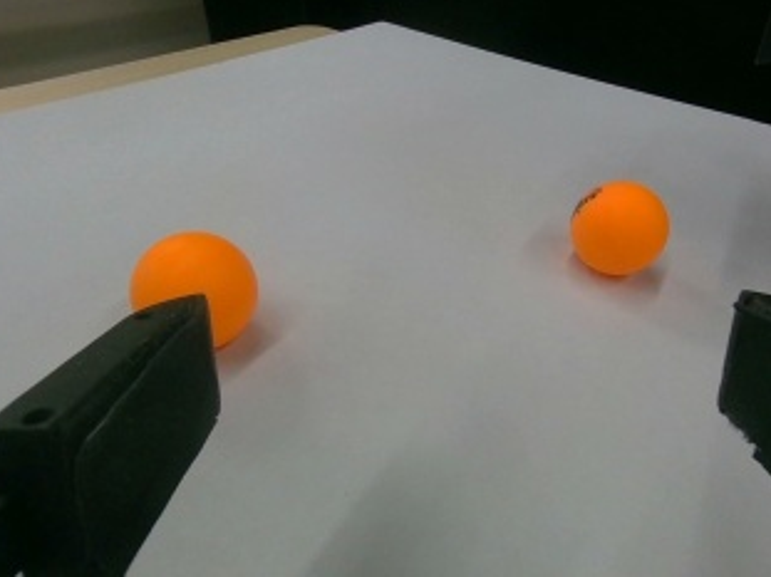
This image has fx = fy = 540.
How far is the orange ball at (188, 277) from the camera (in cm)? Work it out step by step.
Real span ≈ 3.8 cm
Endpoints: (141, 255), (253, 309)
Span in the image = √((253 - 141)² + (309 - 255)²) = 124 px
Depth = focal length × real span / span in the image = 540 × 3.8 / 124 = 16.5 cm
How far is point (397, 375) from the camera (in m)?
0.185
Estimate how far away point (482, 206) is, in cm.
27.7
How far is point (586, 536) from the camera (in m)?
0.146
